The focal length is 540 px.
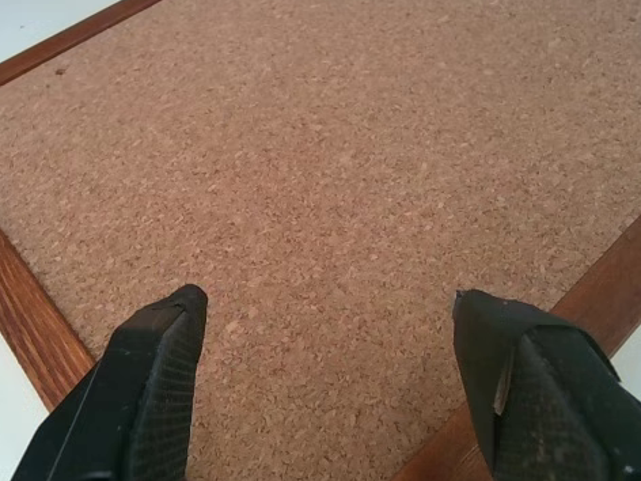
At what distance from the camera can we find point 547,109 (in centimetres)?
20.2

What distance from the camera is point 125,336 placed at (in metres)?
0.077

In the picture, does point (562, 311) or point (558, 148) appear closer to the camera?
point (562, 311)

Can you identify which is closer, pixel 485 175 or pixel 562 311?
pixel 562 311

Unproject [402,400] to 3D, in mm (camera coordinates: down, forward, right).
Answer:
(41, 139, 21)

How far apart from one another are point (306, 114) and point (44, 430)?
6.73 inches

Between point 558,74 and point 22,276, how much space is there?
0.211m

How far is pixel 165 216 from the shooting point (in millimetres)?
187

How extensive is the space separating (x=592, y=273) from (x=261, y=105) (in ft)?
0.449

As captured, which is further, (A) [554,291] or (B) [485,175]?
(B) [485,175]

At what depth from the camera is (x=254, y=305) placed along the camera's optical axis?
0.525 feet

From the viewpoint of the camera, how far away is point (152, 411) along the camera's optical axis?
0.219 ft

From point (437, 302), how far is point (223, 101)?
129mm

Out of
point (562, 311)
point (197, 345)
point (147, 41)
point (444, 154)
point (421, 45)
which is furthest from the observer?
point (147, 41)

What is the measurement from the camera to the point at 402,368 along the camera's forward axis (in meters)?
0.144

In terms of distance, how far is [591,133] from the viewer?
0.192 m

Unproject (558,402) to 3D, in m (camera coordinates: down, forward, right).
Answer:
(0.020, 0.067, 0.029)

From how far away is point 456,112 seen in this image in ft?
0.677

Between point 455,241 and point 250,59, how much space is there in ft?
0.443

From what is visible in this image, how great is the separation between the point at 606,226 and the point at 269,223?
0.340 ft

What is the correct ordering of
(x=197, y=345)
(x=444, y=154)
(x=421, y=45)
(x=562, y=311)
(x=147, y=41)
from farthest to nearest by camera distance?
1. (x=147, y=41)
2. (x=421, y=45)
3. (x=444, y=154)
4. (x=562, y=311)
5. (x=197, y=345)

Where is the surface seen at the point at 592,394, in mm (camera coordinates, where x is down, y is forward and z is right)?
(19, 66, 33)

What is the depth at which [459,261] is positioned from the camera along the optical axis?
0.537 feet
